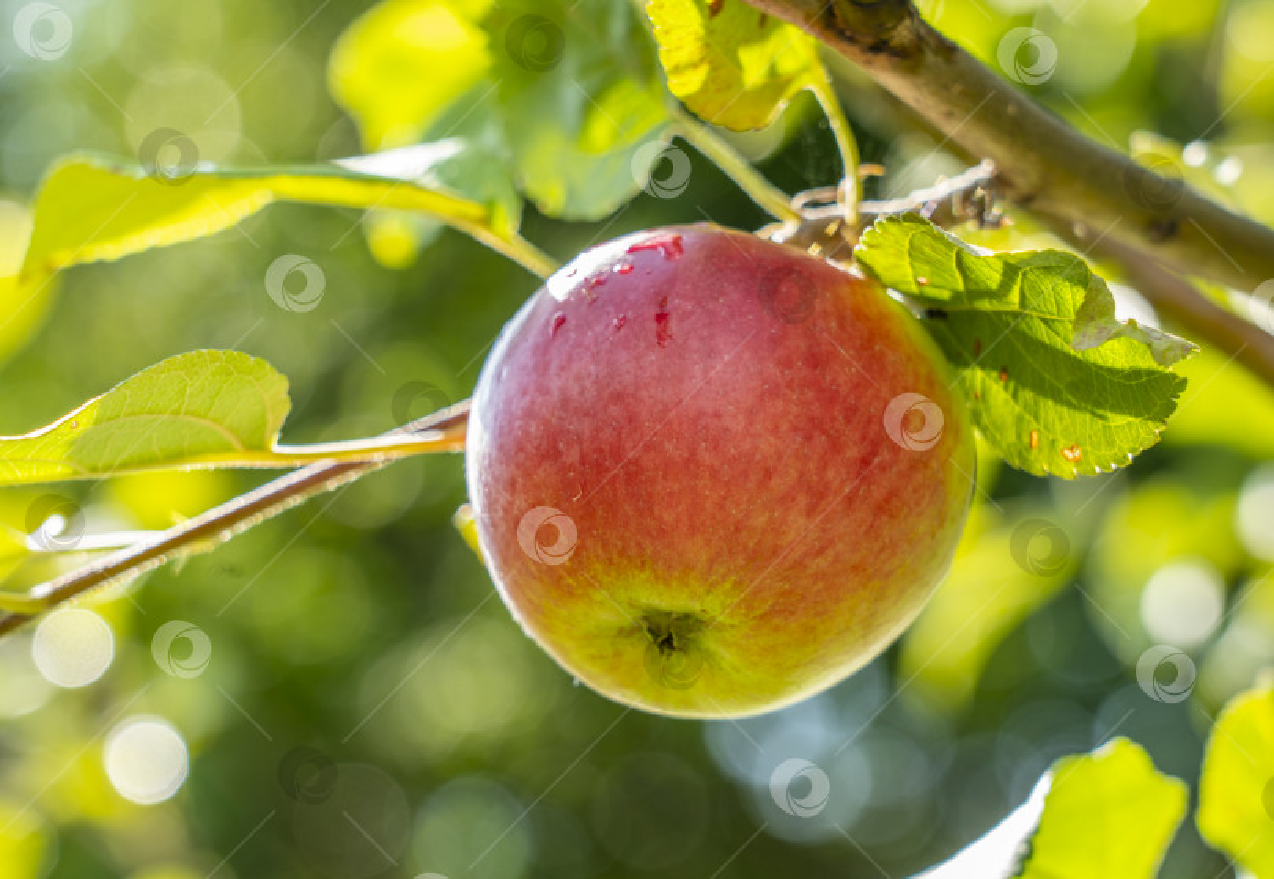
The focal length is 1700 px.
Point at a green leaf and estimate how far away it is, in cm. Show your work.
Position in the image: (225, 198)
Edge pixels: (36, 217), (508, 208)
Size in the image = sqrt((508 - 36)^2 + (217 - 208)^2) = 472 px
Real size ≈ 7.5 cm
Depth = focal length * real size / size in the image = 1700 * 7.5 / 472 = 27.0 cm
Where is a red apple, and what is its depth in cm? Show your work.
Position in the image: (716, 470)
Edge pixels: (471, 414), (961, 522)
Size in the image = sqrt((961 - 471)^2 + (522 - 414)^2) = 502 px
Real size ≈ 6.8 cm
Depth = focal length * real size / size in the image = 1700 * 6.8 / 502 = 23.0 cm
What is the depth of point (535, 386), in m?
0.233
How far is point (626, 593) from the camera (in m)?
0.231
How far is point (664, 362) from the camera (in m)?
0.227
